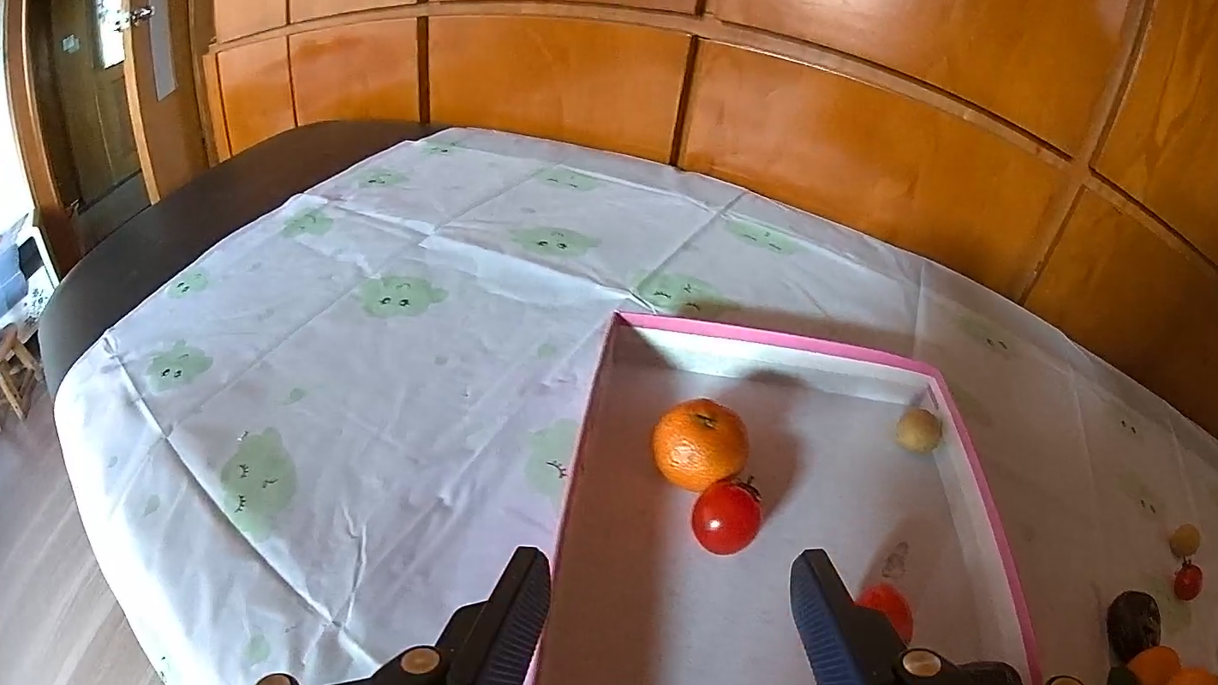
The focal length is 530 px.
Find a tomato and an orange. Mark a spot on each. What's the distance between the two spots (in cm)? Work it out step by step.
Tomato: pixel (725, 518), depth ≈ 19.3 cm
Orange: pixel (700, 444), depth ≈ 20.3 cm
Difference across the image ≈ 2.8 cm
Depth difference = 20.3 - 19.3 = 1.0 cm
Total distance = √(difference across the image² + depth difference²) = √(2.8² + 1.0²) = 3.0 cm
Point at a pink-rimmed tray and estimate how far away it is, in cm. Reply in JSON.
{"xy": [985, 497], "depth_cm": 21.1}
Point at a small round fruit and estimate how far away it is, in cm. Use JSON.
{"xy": [917, 428], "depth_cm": 25.0}
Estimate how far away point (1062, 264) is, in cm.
39.2
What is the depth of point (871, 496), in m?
0.236
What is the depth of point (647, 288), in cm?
32.5
